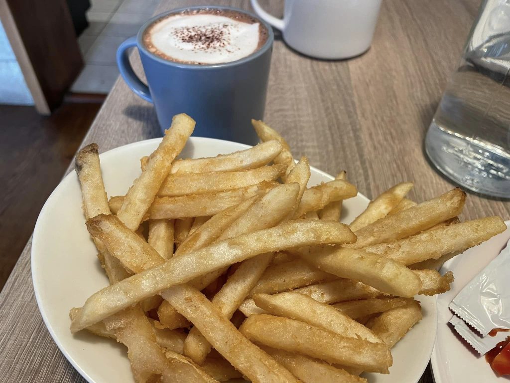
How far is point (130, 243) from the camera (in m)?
0.155
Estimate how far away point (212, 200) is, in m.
0.177
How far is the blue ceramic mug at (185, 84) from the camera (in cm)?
24.1
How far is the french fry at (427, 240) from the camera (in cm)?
16.2
